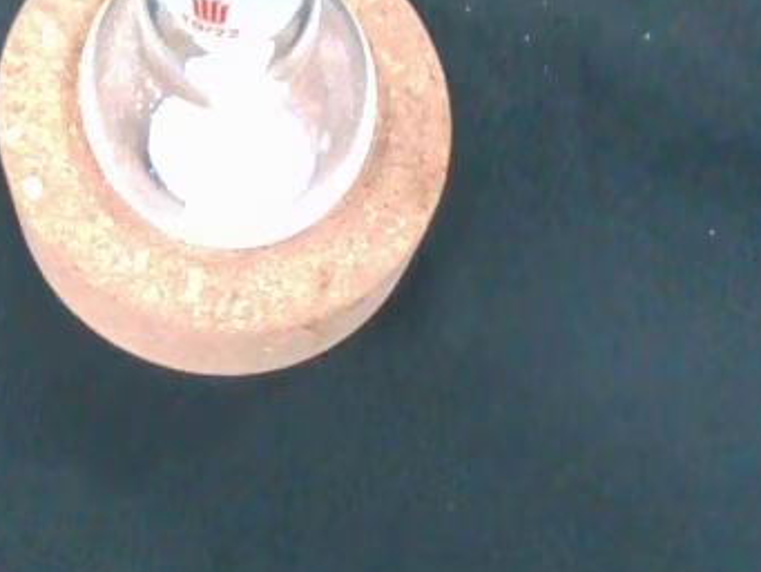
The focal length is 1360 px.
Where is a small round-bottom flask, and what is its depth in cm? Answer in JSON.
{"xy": [226, 63], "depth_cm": 19.9}
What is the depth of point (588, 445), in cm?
26.5
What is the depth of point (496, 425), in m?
0.26
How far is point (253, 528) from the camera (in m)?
0.25
